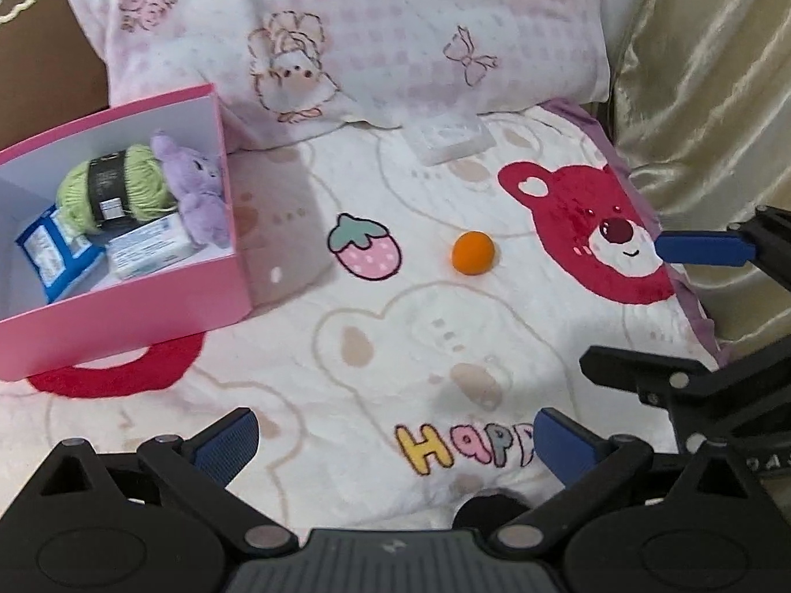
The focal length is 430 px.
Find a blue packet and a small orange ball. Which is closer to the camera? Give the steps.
Blue packet: at (55, 247), depth ≈ 34.0 cm
Small orange ball: at (473, 251), depth ≈ 39.7 cm
Depths: 34.0 < 39.7
Closer to the camera: blue packet
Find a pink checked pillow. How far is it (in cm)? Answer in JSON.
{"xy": [364, 31], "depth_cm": 39.9}
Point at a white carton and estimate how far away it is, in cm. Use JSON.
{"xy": [153, 247], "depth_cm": 35.8}
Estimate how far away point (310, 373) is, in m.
0.355
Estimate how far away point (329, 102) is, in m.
0.427
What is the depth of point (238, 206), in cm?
41.6
